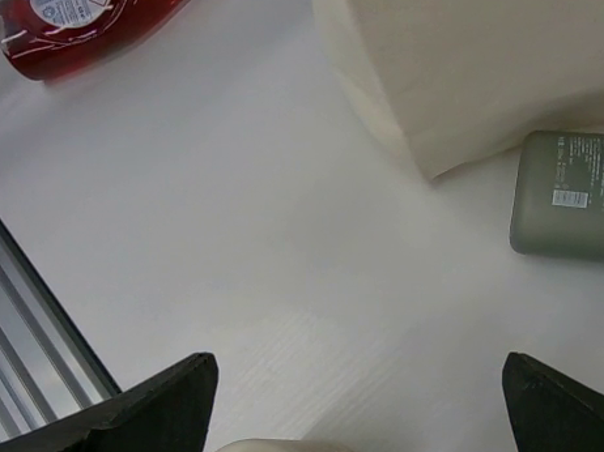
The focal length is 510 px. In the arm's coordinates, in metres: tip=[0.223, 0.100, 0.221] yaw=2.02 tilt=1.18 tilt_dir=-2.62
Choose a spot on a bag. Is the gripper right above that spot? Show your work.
Bag: pixel (453, 68)
Spot straight below the gripper: (418, 418)
Offset right in the picture ≈ 0.036 m
Offset up in the picture ≈ 0.155 m
Picture right, in the arm's axes = (cos(yaw), sin(yaw)) = (cos(2.02), sin(2.02)) = (-0.434, 0.901)
Picture up, in the arm's axes = (-sin(yaw), cos(yaw)) = (-0.901, -0.434)
Move = offset right × picture right + offset up × picture up = 0.036 × (-0.434, 0.901) + 0.155 × (-0.901, -0.434) = (-0.155, -0.035) m
Goal = tip + move = (0.223, 0.100) + (-0.155, -0.035) = (0.068, 0.065) m
Distance to move = √((-0.155)² + (-0.035)²) = 0.159 m
Lined up (within 0.02 m)? 0.159 ≥ 0.02, so no
